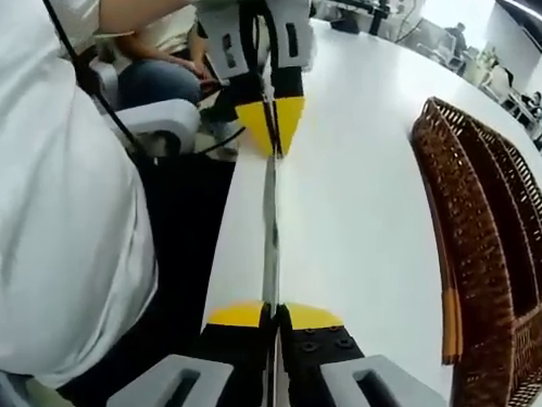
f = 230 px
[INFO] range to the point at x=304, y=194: 0.164 m
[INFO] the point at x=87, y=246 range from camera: 0.132 m
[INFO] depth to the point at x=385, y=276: 0.136 m
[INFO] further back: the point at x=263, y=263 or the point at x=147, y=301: the point at x=147, y=301
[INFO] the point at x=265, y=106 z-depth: 0.154 m
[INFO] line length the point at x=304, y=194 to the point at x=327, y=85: 0.181 m
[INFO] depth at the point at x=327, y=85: 0.262 m
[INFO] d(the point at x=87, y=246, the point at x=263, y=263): 0.135 m
